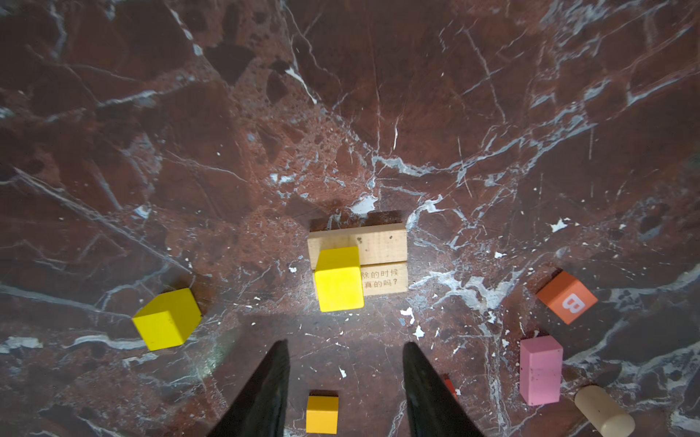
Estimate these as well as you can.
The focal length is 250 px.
If the arm adds an item to the right end of the row formed by the yellow cube seen at [166, 321] and the orange cube seen at [565, 295], which one does it go next to, the yellow cube seen at [166, 321] or the orange cube seen at [565, 295]?
(1) the orange cube
(2) the yellow cube
1
Would sliding the orange cube seen at [565, 295] rightward in the image start closing the horizontal gap to the yellow cube seen at [166, 321]?
(1) no
(2) yes
1
